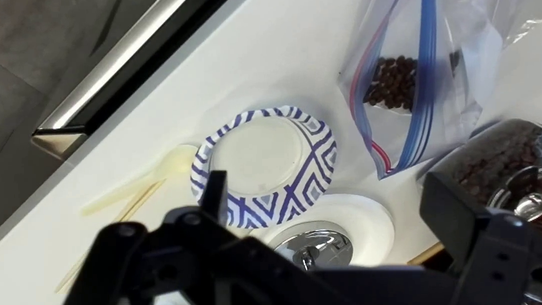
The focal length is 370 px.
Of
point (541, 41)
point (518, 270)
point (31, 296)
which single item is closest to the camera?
point (518, 270)

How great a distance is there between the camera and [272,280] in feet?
0.273

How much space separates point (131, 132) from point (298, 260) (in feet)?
0.919

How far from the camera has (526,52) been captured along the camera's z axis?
40.4 centimetres

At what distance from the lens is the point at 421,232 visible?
0.550m

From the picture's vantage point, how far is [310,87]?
365mm

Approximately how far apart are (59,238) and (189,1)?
0.289m

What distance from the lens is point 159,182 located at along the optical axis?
1.248 feet

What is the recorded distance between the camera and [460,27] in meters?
0.367

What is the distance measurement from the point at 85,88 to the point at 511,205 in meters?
0.419

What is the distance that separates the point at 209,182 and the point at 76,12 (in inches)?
44.15

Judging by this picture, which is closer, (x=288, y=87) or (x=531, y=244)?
(x=531, y=244)

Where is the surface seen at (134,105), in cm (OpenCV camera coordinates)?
(-12.8, -4.4, 33.9)

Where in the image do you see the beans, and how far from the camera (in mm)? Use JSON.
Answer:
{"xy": [392, 83], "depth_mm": 384}

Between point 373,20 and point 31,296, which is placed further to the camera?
point 31,296

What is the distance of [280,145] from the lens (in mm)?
395

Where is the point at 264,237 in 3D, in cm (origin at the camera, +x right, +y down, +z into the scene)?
(-0.9, 10.6, 46.3)

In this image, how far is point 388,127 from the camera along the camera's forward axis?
16.53 inches
